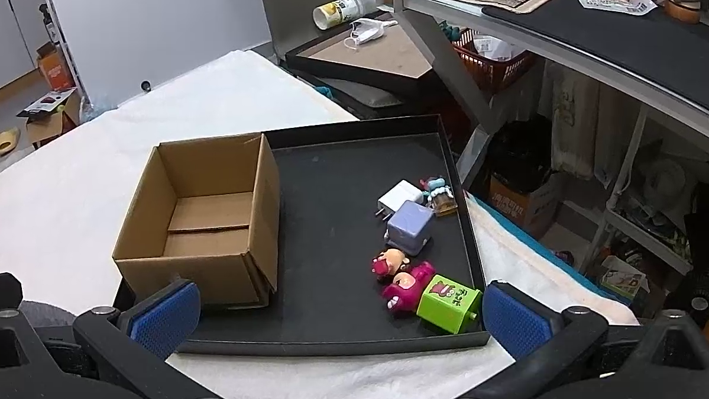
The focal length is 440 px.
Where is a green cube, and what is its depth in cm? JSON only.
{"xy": [450, 305], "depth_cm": 39.9}
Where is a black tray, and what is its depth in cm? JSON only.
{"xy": [328, 308], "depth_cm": 46.4}
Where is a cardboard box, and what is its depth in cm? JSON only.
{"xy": [203, 211], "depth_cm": 58.0}
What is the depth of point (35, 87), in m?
2.248
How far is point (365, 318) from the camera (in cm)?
45.0
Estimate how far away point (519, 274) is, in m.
0.451
